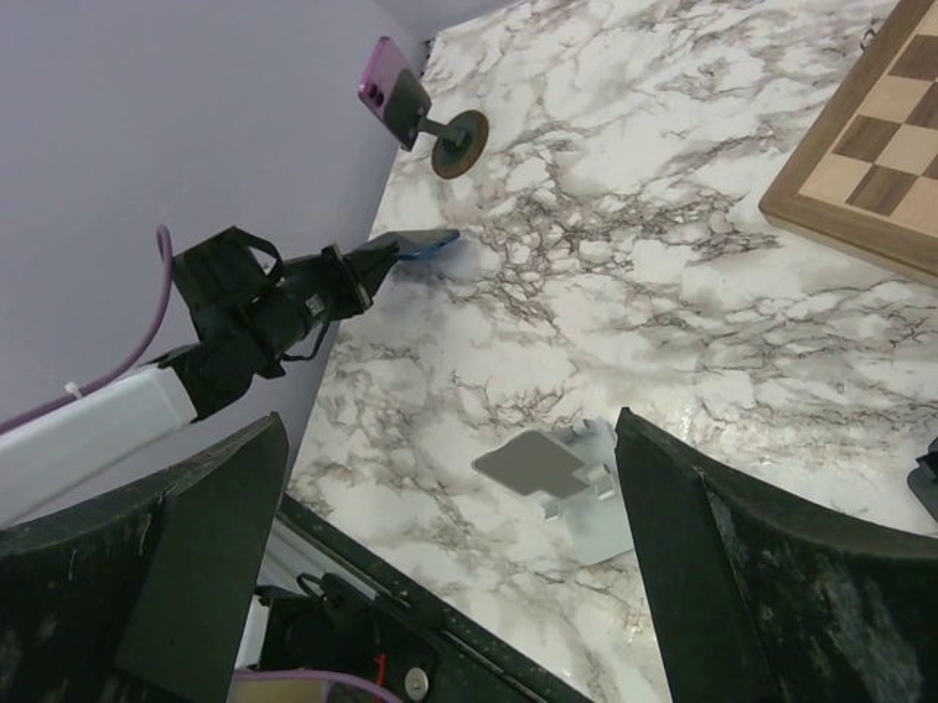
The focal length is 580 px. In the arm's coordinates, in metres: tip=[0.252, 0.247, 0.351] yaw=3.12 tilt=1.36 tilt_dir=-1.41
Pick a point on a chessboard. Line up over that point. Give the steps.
Chessboard: pixel (855, 189)
Spot straight below the gripper: (792, 536)
Error right in the picture ≈ 0.096 m
Error up in the picture ≈ 0.216 m
Picture right, in the arm's axes = (cos(yaw), sin(yaw)) = (cos(3.12), sin(3.12)) = (-1.000, 0.022)
Picture up, in the arm's axes = (-sin(yaw), cos(yaw)) = (-0.022, -1.000)
Move = error right × picture right + error up × picture up = 0.096 × (-1.000, 0.022) + 0.216 × (-0.022, -1.000) = (-0.101, -0.214) m
New position = tip + move = (0.252, 0.247) + (-0.101, -0.214) = (0.151, 0.033) m
Distance to move = √((-0.101)² + (-0.214)²) = 0.237 m
Lined up before the move (within 0.02 m)? 0.237 ≥ 0.02, so no
